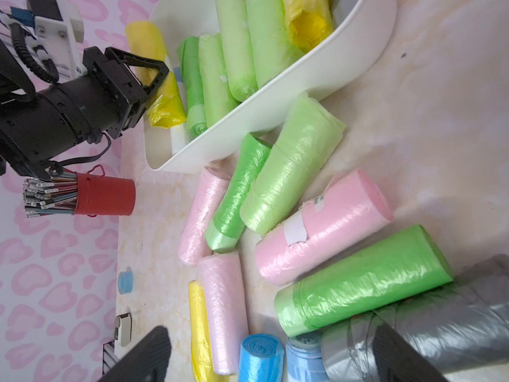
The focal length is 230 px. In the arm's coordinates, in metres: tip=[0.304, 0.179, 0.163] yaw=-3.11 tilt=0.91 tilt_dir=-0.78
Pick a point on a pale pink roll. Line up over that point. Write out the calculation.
Pale pink roll: pixel (335, 219)
Going straight down, the gripper lands at: (364, 294)
Error right in the picture ≈ -0.016 m
Error up in the picture ≈ 0.055 m
Picture right, in the arm's axes = (cos(yaw), sin(yaw)) = (cos(-3.11), sin(-3.11)) = (-1.000, -0.032)
Picture up, in the arm's axes = (-sin(yaw), cos(yaw)) = (0.032, -1.000)
Move = error right × picture right + error up × picture up = -0.016 × (-1.000, -0.032) + 0.055 × (0.032, -1.000) = (0.018, -0.054) m
New position = tip + move = (0.304, 0.179) + (0.018, -0.054) = (0.322, 0.125) m
Distance to move = √(0.018² + (-0.054)²) = 0.057 m
Lined up to begin with (within 0.02 m)? 0.057 ≥ 0.02, so no
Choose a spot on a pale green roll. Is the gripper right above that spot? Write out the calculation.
Pale green roll: pixel (234, 55)
Going straight down, the gripper lands at: (364, 294)
Error right in the picture ≈ -0.131 m
Error up in the picture ≈ 0.246 m
Picture right, in the arm's axes = (cos(yaw), sin(yaw)) = (cos(-3.11), sin(-3.11)) = (-1.000, -0.032)
Picture up, in the arm's axes = (-sin(yaw), cos(yaw)) = (0.032, -1.000)
Move = error right × picture right + error up × picture up = -0.131 × (-1.000, -0.032) + 0.246 × (0.032, -1.000) = (0.139, -0.242) m
New position = tip + move = (0.304, 0.179) + (0.139, -0.242) = (0.443, -0.063) m
Distance to move = √(0.139² + (-0.242)²) = 0.279 m
Lined up (within 0.02 m)? 0.279 ≥ 0.02, so no
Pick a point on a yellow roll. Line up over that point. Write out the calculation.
Yellow roll: pixel (209, 381)
Going straight down, the gripper lands at: (364, 294)
Error right in the picture ≈ -0.204 m
Error up in the picture ≈ -0.129 m
Picture right, in the arm's axes = (cos(yaw), sin(yaw)) = (cos(-3.11), sin(-3.11)) = (-1.000, -0.032)
Picture up, in the arm's axes = (-sin(yaw), cos(yaw)) = (0.032, -1.000)
Move = error right × picture right + error up × picture up = -0.204 × (-1.000, -0.032) + (-0.129) × (0.032, -1.000) = (0.200, 0.136) m
New position = tip + move = (0.304, 0.179) + (0.200, 0.136) = (0.504, 0.315) m
Distance to move = √(0.200² + 0.136²) = 0.242 m
Lined up to begin with (within 0.02 m)? 0.242 ≥ 0.02, so no
